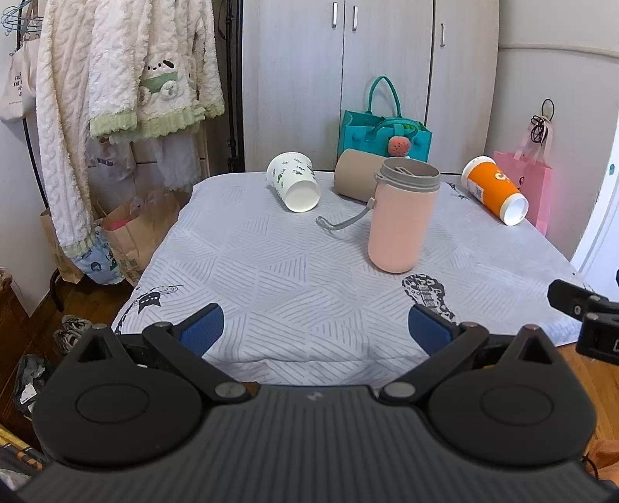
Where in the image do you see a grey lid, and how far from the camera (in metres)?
(411, 182), 0.248 metres

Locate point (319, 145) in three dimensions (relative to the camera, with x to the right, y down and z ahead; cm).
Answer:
(2.6, -34.9, 104.5)

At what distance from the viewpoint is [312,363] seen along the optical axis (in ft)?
0.687

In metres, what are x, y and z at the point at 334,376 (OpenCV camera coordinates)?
(0.016, 0.105, 0.202)

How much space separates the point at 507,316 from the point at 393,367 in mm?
153

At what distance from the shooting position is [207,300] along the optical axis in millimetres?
259

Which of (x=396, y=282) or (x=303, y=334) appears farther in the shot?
(x=396, y=282)

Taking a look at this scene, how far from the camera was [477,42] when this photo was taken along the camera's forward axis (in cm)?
85.3

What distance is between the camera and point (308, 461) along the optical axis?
1.56 inches

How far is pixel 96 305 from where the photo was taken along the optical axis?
1074mm

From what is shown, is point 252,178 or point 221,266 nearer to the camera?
point 221,266

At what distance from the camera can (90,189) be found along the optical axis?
111.3cm

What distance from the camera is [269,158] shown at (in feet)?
3.430

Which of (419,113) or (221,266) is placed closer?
(221,266)

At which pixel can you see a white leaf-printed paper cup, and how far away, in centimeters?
(293, 180), 39.2 centimeters

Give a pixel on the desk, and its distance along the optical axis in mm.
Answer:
(270, 279), 292 mm

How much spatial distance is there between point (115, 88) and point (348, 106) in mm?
785

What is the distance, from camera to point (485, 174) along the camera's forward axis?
0.466 m

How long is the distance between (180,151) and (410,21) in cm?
98.7

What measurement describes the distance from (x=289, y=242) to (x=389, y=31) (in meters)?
0.947
